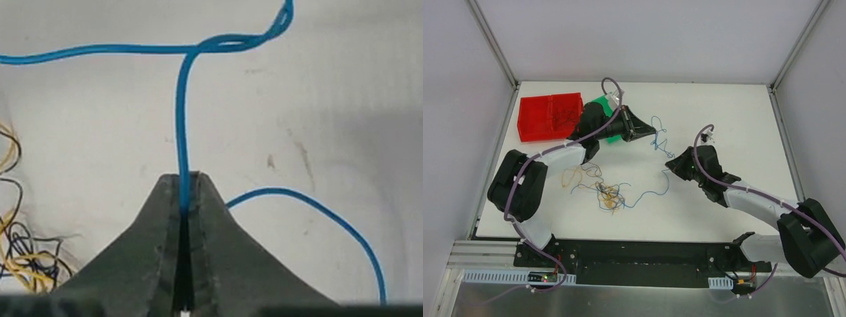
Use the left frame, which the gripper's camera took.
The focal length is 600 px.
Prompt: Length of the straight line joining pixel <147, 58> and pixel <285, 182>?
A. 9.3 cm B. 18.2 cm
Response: A

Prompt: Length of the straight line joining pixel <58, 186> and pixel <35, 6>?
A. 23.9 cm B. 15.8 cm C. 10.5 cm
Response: C

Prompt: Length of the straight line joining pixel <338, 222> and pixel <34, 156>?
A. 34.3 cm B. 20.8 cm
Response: B

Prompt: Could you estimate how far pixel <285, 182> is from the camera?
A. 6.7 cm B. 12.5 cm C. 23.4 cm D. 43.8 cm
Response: C

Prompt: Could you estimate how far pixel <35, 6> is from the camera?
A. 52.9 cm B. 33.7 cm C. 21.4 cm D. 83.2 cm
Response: B

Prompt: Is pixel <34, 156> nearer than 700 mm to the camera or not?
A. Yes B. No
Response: A

